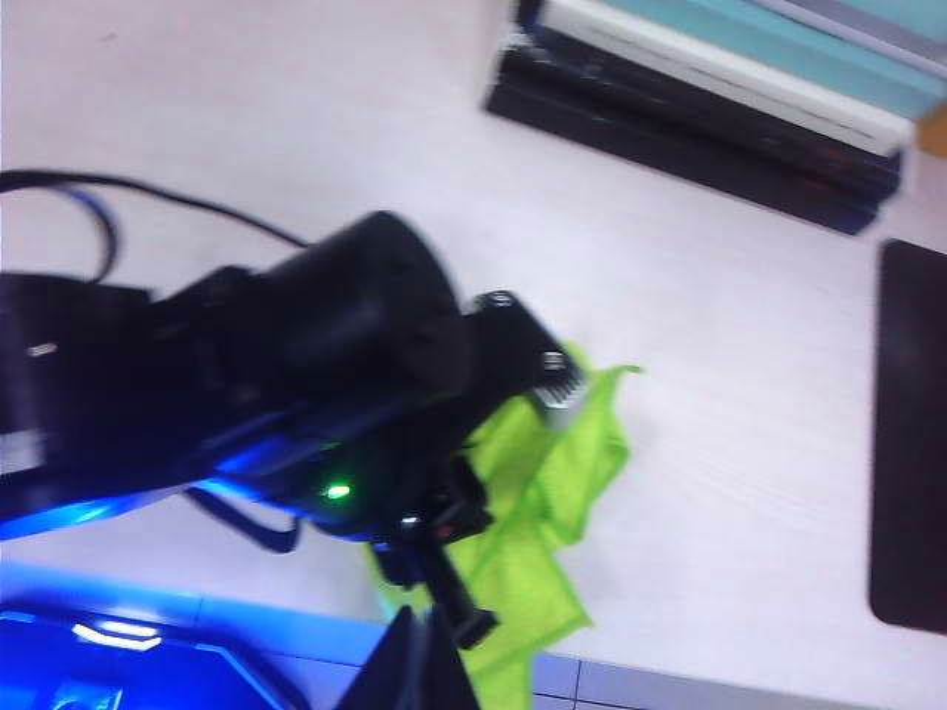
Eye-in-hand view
| fingertip-to-rag at (x=555, y=472) lateral offset | right by 0.044 meters |
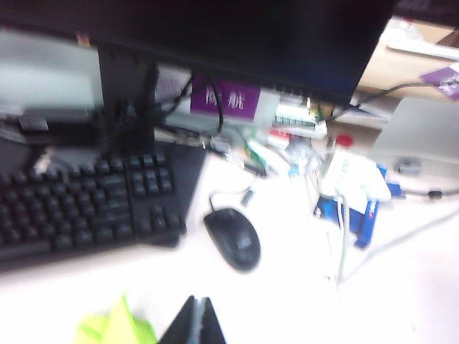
| fingertip-to-keyboard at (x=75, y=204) lateral offset | left by 0.206 meters |
